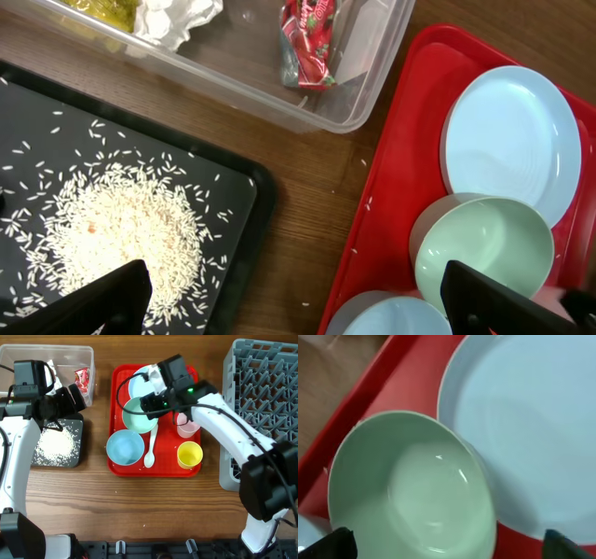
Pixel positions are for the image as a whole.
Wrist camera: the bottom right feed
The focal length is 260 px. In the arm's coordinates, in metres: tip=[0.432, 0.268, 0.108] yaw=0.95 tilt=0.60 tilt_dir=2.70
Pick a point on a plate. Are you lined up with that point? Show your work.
Plate: at (569, 414)
Spot straight below the gripper: (463, 512)
Offset right in the image ≈ 0.084 m
Offset up in the image ≈ 0.076 m
Image right, in the arm's axes = (cos(yaw), sin(yaw)) = (cos(0.95), sin(0.95)) = (0.582, 0.813)
Image up, in the arm's axes = (-sin(yaw), cos(yaw)) = (-0.813, 0.582)
Move = offset right × image right + offset up × image up = 0.084 × (0.582, 0.813) + 0.076 × (-0.813, 0.582) = (-0.013, 0.113) m
New position = tip + move = (0.432, 0.268) + (-0.013, 0.113) = (0.419, 0.381) m
Length of the move = √((-0.013)² + 0.113²) = 0.114 m
Lined up (within 0.02 m)? 0.114 ≥ 0.02, so no
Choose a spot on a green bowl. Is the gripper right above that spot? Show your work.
Green bowl: at (413, 502)
Spot straight below the gripper: (463, 512)
Offset right in the image ≈ -0.041 m
Offset up in the image ≈ 0.008 m
Image right, in the arm's axes = (cos(yaw), sin(yaw)) = (cos(0.95), sin(0.95)) = (0.582, 0.813)
Image up, in the arm's axes = (-sin(yaw), cos(yaw)) = (-0.813, 0.582)
Move = offset right × image right + offset up × image up = -0.041 × (0.582, 0.813) + 0.008 × (-0.813, 0.582) = (-0.030, -0.029) m
New position = tip + move = (0.432, 0.268) + (-0.030, -0.029) = (0.402, 0.239) m
Length of the move = √((-0.030)² + (-0.029)²) = 0.042 m
Lined up (within 0.02 m)? 0.042 ≥ 0.02, so no
